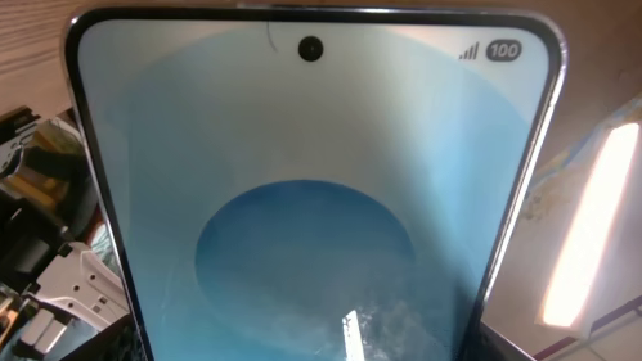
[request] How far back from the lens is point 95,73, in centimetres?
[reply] 6.4cm
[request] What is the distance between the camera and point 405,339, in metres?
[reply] 0.092m
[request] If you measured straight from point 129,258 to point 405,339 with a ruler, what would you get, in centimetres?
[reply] 6.1cm
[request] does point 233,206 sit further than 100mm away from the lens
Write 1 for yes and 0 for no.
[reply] 0
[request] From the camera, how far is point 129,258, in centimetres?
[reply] 8.2cm
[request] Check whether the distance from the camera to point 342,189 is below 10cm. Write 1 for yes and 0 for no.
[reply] 1
